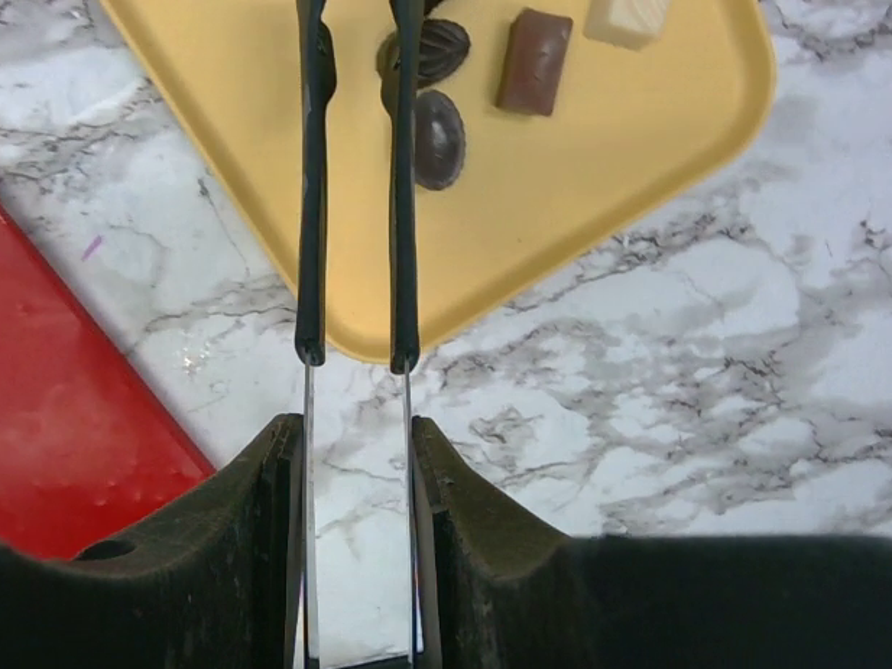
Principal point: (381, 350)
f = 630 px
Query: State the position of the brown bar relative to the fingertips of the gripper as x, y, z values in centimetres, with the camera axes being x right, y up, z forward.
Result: (6.8, 12.7, 8.9)
